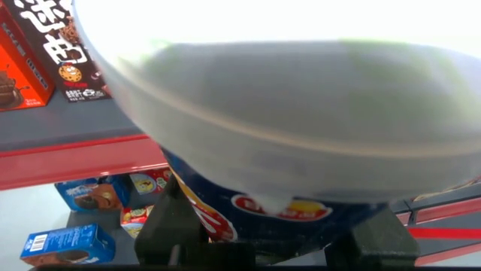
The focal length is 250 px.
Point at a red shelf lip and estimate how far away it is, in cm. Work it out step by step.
Location: (75, 162)
Edge pixels: (78, 142), (83, 177)
Size in the image = √((83 - 78)² + (177 - 142)²) = 35 px
True size ≈ 3.8 cm
Distance from the camera = focal length · true size / size in the image = 250 · 3.8 / 35 = 27.1 cm
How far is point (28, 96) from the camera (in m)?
0.270
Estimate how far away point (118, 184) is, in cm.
56.7
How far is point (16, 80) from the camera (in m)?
0.255
